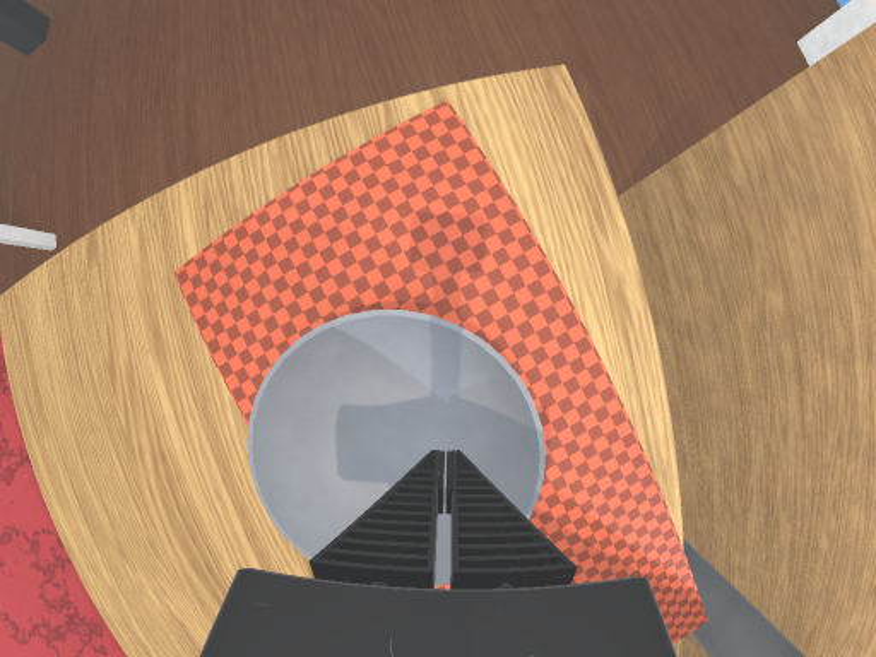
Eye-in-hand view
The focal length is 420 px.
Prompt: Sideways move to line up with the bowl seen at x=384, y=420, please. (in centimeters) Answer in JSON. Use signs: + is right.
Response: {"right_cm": -3.8}

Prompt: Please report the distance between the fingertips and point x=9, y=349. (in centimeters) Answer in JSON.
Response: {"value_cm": 43.5}

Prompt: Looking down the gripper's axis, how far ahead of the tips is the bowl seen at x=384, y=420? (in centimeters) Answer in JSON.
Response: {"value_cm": 7.0}

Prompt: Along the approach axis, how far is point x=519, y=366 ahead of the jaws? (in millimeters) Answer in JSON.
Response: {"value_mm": 86}

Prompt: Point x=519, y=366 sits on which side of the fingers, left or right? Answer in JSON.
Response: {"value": "right"}

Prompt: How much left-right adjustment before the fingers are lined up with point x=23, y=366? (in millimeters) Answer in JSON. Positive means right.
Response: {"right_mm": -399}

